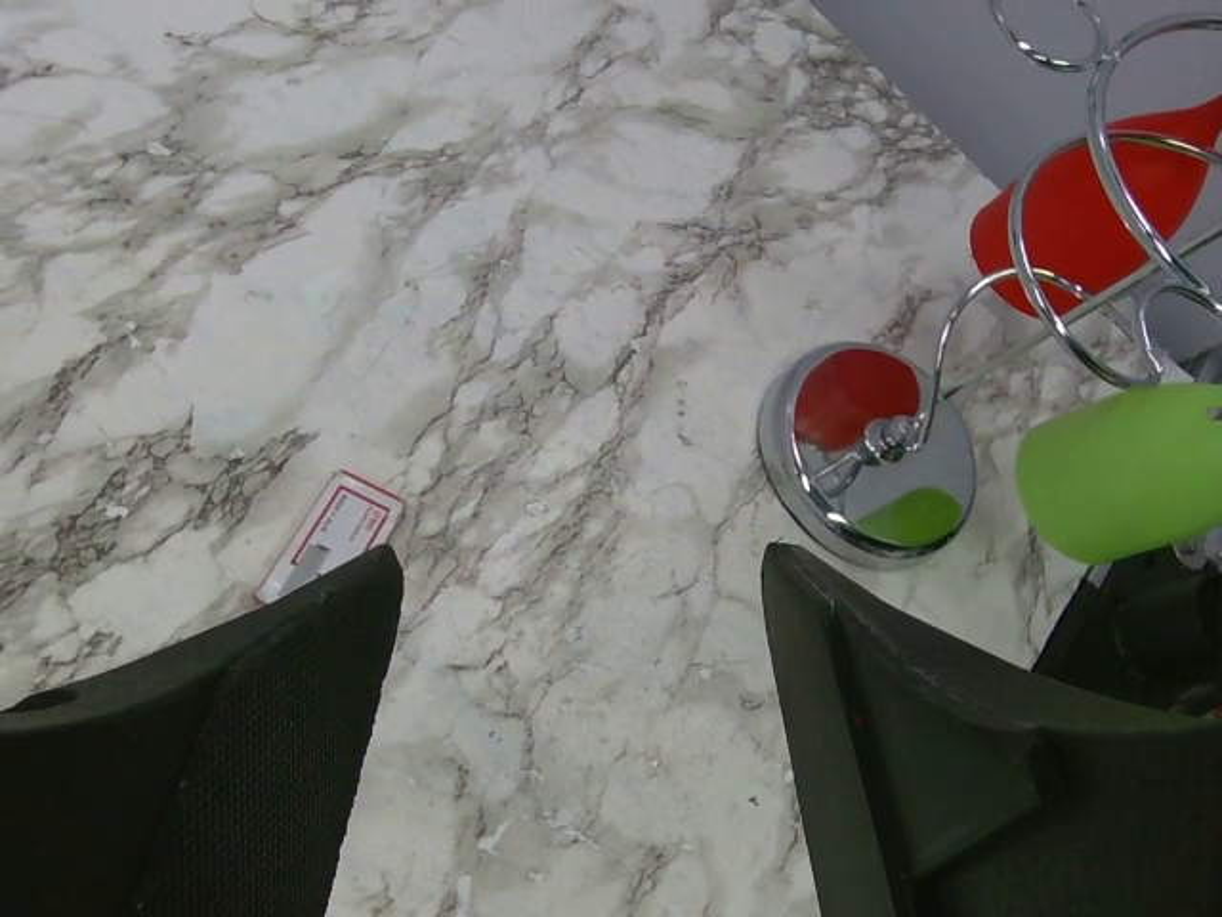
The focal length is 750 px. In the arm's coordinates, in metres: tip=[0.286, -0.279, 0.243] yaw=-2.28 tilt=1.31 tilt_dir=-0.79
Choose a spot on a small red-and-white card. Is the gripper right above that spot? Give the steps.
Small red-and-white card: pixel (335, 543)
Going straight down, the gripper lands at: (458, 700)
Error right in the image ≈ -0.063 m
Error up in the image ≈ 0.064 m
Image right, in the arm's axes = (cos(yaw), sin(yaw)) = (cos(-2.28), sin(-2.28)) = (-0.651, -0.759)
Image up, in the arm's axes = (-sin(yaw), cos(yaw)) = (0.759, -0.651)
Move = error right × image right + error up × image up = -0.063 × (-0.651, -0.759) + 0.064 × (0.759, -0.651) = (0.090, 0.006) m
Goal = tip + move = (0.286, -0.279) + (0.090, 0.006) = (0.376, -0.273) m
Distance to move = √(0.090² + 0.006²) = 0.090 m
Lined up (within 0.02 m)? 0.090 ≥ 0.02, so no
